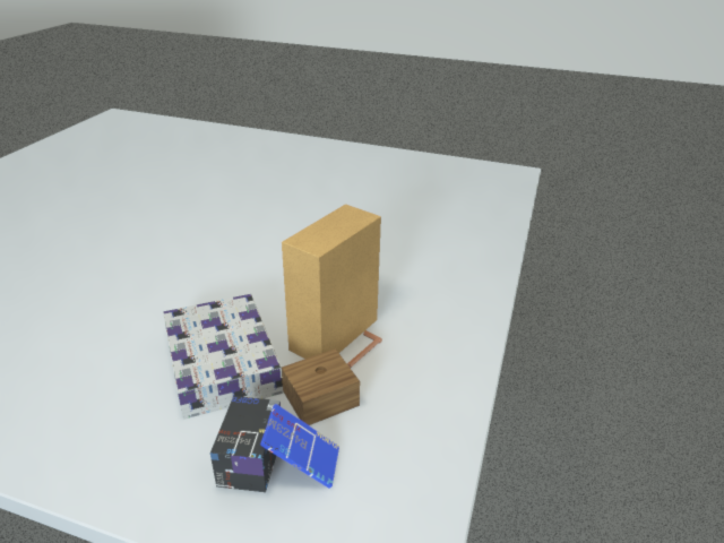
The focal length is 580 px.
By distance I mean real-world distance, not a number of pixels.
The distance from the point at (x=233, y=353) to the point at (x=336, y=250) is 18.1cm.
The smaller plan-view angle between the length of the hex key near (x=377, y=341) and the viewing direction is 36 deg.
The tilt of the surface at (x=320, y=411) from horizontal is 90 deg.
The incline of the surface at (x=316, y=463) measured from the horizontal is 40 deg.
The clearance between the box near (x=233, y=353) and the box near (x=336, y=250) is 2.8cm.
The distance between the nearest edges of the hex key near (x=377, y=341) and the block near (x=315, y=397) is 1.8cm.
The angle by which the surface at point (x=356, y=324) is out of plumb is 0 deg.
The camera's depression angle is 33 deg.
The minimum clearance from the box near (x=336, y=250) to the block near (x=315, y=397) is 1.5cm.
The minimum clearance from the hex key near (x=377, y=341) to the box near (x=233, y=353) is 9.1cm.
